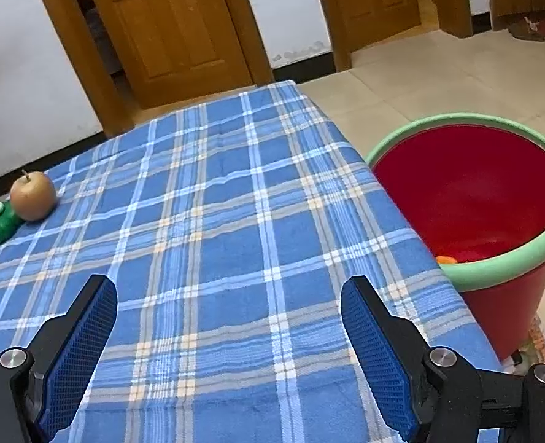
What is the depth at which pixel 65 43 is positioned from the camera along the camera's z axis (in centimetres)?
157.9

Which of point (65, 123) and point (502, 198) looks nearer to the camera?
point (502, 198)

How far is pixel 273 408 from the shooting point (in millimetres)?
210

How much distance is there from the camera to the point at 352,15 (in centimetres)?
204.6

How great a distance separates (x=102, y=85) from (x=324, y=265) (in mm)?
1969

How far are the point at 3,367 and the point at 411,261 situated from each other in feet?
0.845

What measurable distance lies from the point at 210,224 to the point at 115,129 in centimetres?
186.6

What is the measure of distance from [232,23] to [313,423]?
2.089 metres

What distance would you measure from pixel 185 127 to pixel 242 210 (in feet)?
0.804

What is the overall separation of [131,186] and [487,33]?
2.422 m

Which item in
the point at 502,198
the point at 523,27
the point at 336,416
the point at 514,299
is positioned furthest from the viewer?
the point at 523,27

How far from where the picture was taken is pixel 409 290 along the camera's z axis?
0.248m

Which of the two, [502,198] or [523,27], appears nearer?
[502,198]

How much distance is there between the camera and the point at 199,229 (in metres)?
0.357

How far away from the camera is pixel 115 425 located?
8.53 inches

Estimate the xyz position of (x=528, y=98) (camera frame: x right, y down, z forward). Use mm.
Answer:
(1126, -486, 1311)

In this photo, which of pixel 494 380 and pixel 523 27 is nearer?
pixel 494 380

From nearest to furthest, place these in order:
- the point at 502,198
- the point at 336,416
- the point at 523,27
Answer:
the point at 336,416, the point at 502,198, the point at 523,27

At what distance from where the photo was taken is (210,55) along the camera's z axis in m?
2.033

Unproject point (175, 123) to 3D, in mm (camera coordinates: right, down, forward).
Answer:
(-147, -148, 552)

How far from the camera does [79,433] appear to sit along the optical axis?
8.40 inches

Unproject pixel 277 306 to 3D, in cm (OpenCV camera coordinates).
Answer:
(0.4, 6.1, 27.0)

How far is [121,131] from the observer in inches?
78.13
